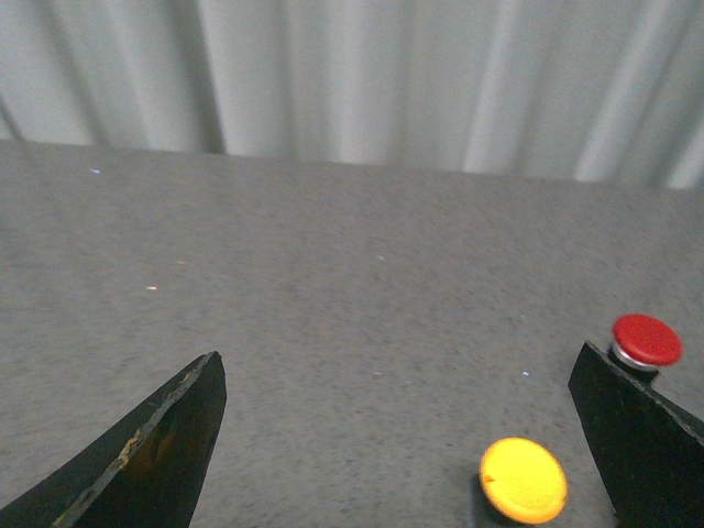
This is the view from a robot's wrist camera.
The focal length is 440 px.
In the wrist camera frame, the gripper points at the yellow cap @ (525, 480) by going down.
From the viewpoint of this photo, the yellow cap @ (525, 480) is one hundred ninety-nine millimetres away.
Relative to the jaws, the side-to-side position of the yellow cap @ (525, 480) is seventy-one millimetres to the right.
